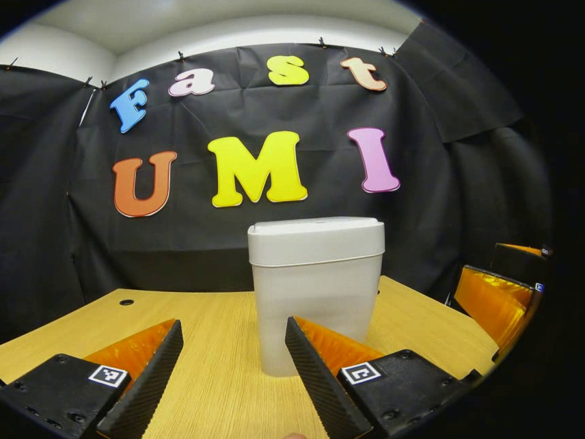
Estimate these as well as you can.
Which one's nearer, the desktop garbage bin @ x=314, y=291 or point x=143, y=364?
point x=143, y=364
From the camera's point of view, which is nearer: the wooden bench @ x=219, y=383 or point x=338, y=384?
point x=338, y=384
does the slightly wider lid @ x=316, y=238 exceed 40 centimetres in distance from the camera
no
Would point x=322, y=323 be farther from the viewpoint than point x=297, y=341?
yes
